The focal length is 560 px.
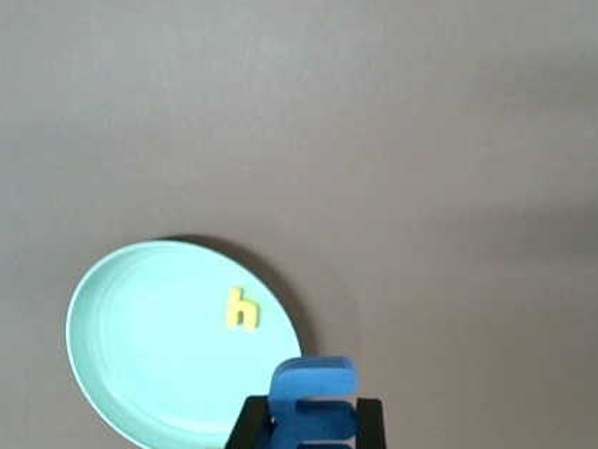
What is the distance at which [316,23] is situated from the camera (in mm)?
379

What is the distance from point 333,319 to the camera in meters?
0.438

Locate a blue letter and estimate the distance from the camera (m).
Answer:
(313, 423), 0.146 m

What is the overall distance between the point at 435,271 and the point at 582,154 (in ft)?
0.430

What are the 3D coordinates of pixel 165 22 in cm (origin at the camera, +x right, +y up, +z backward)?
(-9.3, 14.3, -40.4)

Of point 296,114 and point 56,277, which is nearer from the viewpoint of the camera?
point 296,114

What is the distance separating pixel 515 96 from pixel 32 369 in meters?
0.472

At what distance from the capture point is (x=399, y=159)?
15.39 inches

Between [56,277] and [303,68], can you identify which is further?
[56,277]

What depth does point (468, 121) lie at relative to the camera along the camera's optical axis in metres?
0.373

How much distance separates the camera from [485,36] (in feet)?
1.167

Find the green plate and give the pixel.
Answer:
(136,355)

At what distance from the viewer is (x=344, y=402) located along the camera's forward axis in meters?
0.150

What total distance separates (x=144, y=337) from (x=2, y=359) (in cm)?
15.0

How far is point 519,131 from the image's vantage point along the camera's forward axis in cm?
36.6

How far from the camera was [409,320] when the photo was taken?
423mm

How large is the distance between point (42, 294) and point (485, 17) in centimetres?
41.8

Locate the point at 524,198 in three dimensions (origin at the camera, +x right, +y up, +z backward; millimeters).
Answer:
(158, 18, -377)

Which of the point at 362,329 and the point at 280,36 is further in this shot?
the point at 362,329
